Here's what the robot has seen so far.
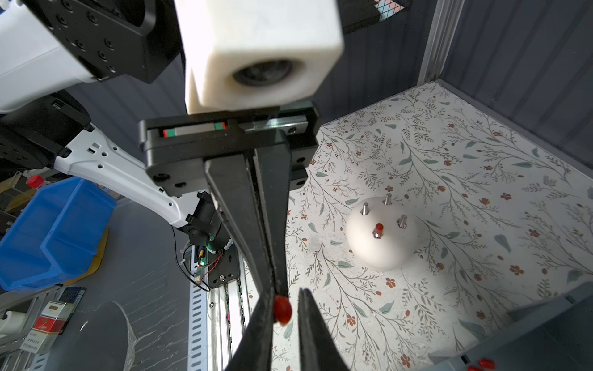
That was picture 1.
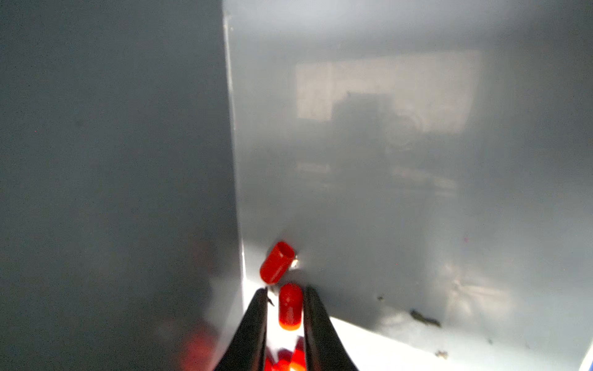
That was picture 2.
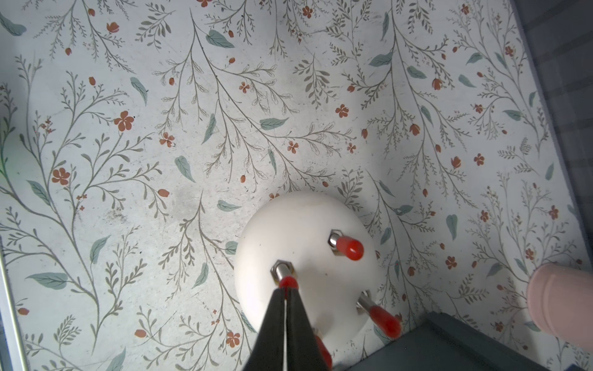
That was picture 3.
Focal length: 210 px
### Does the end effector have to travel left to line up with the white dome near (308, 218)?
no

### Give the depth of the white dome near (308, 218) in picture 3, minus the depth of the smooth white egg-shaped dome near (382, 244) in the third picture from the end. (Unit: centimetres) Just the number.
-17.7

